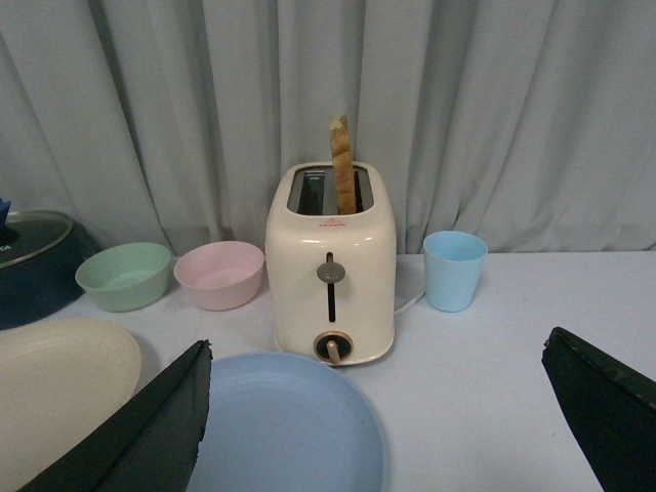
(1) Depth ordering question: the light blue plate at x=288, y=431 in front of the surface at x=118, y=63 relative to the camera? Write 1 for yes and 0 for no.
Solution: 1
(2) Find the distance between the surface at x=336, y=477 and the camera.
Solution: 12.9 inches.
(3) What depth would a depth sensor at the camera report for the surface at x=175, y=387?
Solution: 3.3 inches.
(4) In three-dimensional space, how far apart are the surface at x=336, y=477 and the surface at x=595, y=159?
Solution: 19.6 inches.
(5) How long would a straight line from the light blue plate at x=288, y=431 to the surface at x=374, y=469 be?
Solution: 3.5 inches.
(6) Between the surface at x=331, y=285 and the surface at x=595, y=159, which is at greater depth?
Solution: The surface at x=595, y=159.
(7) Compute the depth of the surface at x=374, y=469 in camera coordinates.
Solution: 12.5 inches.
